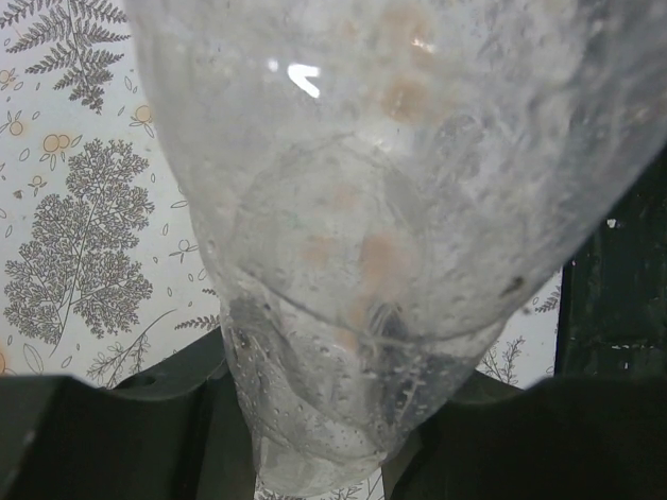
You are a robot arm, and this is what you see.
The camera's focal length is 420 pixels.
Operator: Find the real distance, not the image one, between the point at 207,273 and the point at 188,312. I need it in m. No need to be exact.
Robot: Around 0.03 m
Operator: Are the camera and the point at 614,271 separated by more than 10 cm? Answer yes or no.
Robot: Yes
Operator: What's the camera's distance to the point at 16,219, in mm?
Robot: Around 249 mm
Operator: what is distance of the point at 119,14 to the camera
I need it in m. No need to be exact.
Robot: Around 0.26 m
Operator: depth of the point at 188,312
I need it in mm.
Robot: Around 250 mm
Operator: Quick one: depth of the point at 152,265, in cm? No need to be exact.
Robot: Around 25 cm
